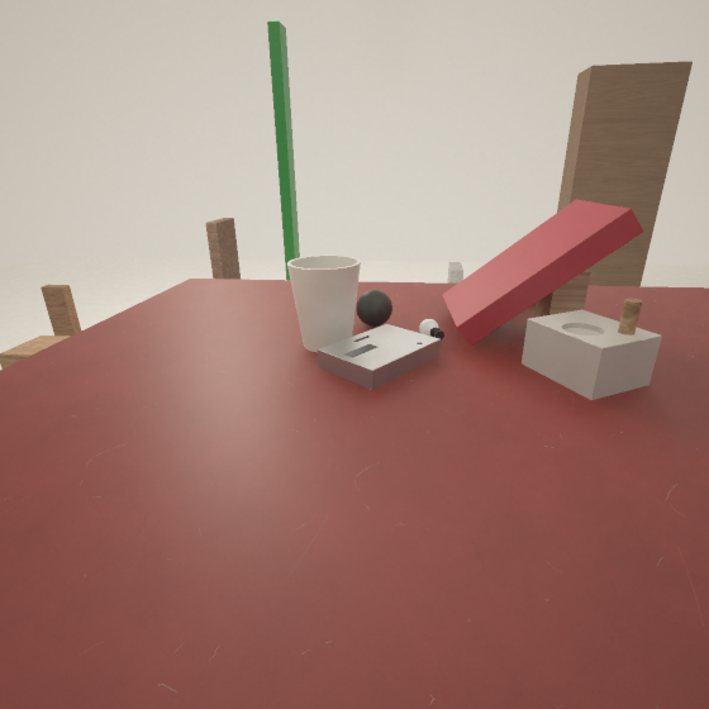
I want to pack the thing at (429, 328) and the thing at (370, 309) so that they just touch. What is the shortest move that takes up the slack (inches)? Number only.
1.6
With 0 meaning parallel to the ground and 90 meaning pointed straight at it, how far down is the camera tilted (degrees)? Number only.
23
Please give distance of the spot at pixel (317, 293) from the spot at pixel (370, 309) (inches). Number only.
3.8
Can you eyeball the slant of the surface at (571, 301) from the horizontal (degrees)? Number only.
90
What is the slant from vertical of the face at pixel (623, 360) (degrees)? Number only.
0
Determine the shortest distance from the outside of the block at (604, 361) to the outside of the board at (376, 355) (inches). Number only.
3.0
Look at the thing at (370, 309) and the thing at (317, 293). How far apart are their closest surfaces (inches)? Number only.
1.1
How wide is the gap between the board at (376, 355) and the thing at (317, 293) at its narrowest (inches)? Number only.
0.4
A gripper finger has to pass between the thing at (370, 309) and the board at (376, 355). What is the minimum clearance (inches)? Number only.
1.1
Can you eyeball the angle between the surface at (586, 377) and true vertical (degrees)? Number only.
0
